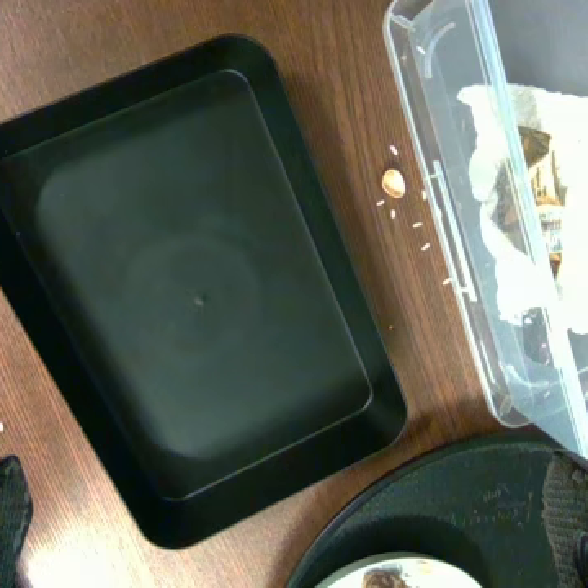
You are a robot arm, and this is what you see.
**Question:** Estimate the straight-line distance from the gripper tips to the shallow black tray at (138, 196). Roughly is fine.
**Answer:** 11 inches.

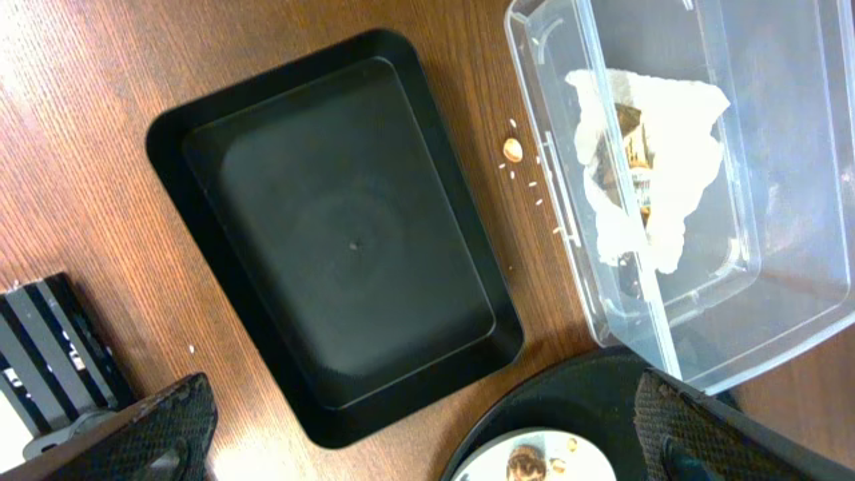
**Question:** Estimate the straight-line distance from the gripper tips to the shallow black tray at (303, 161). Roughly is fine.
**Answer:** 11 inches.

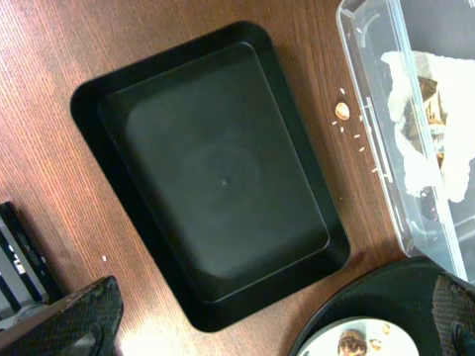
**Question:** Estimate the straight-line distance from the gripper tips to the shallow black tray at (187, 119). Roughly is fine.
**Answer:** 11 inches.

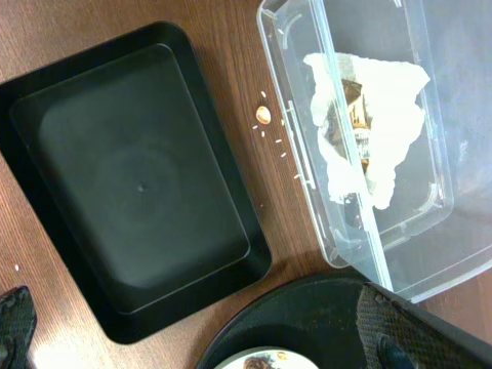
**Question:** Estimate the straight-line distance from the gripper tips to the shallow black tray at (103, 123). Roughly is fine.
**Answer:** 11 inches.

